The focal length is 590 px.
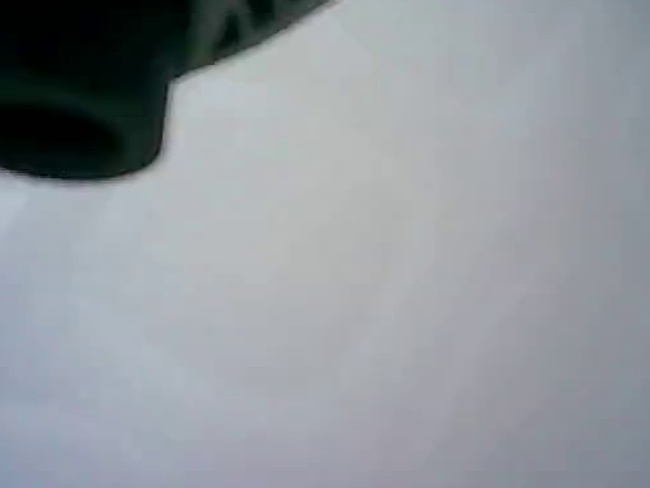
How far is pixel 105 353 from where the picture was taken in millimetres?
252

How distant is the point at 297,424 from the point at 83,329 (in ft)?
0.33

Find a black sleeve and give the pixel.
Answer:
(42, 87)

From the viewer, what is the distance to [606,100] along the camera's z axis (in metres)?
0.25

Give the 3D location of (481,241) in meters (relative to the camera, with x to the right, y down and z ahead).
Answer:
(0.068, -0.001, 0.258)

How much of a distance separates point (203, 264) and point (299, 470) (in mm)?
101

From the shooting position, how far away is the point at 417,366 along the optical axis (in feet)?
0.86

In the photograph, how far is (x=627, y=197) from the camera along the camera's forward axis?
261 mm

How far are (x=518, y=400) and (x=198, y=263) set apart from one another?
15.5 cm

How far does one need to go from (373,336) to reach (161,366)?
0.09 metres

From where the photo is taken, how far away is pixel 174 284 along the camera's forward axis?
25.0 cm

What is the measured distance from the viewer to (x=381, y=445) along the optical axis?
0.876 feet

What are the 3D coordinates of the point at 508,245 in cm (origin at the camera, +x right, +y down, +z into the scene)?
(8.1, 0.1, 26.0)

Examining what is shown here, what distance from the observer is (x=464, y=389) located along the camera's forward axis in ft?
0.88

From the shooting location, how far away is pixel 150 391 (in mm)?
255
